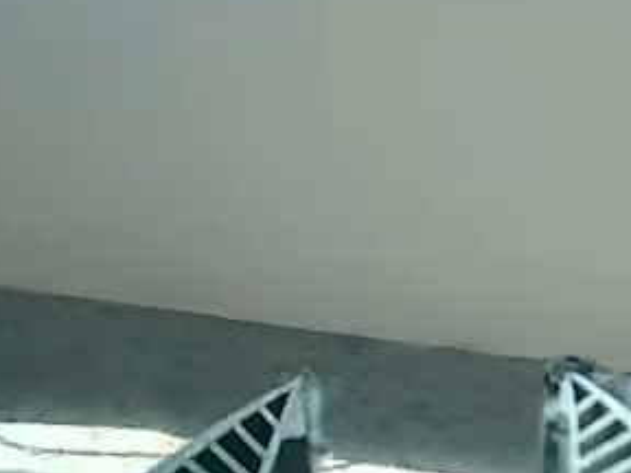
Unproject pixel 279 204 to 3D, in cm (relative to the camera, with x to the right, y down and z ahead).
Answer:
(-1.8, -1.6, 50.8)

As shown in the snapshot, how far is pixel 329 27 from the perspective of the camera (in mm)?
472

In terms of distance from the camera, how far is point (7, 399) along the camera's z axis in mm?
447

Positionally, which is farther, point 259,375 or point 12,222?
point 12,222

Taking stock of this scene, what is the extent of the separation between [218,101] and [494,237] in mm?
155

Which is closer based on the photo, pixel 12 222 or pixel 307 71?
pixel 307 71

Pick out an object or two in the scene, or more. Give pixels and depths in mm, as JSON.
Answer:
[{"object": "white wall", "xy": [369, 77], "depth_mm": 479}]

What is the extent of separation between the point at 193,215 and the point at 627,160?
0.221 m

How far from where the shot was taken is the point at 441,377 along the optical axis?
19.37 inches

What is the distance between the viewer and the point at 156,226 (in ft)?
1.707

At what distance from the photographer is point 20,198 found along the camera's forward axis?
52.4cm

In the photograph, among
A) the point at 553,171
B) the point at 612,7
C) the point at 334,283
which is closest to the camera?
the point at 612,7

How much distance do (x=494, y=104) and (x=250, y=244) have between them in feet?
0.474

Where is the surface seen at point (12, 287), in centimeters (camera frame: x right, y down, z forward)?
(-16.3, 2.8, 54.3)

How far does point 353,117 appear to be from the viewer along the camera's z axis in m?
0.487

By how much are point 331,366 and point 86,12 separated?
0.210 meters

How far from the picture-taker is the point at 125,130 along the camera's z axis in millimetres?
503

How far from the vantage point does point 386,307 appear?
52.0cm
